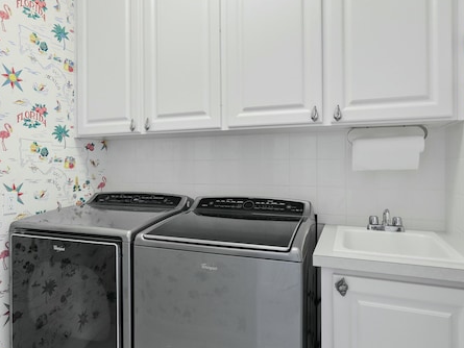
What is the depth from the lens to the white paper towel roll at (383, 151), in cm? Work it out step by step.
Edge pixels: (351, 152), (423, 151)
True size across the view ≈ 32.6 cm
Apparent size = √((423 - 351)² + (152 - 151)²) = 72 px
Focal length ≈ 310 px
Depth = focal length · true size / apparent size = 310 · 32.6 / 72 = 140.4 cm
